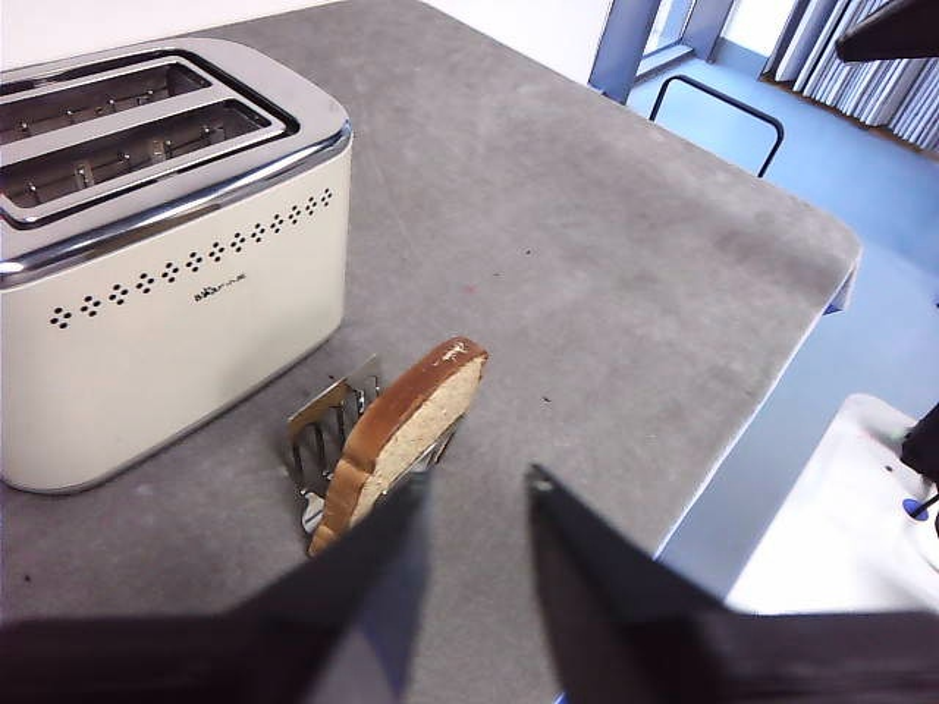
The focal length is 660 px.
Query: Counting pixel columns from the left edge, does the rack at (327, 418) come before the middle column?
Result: yes
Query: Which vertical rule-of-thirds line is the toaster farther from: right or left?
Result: right
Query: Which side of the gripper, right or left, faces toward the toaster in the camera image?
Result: left
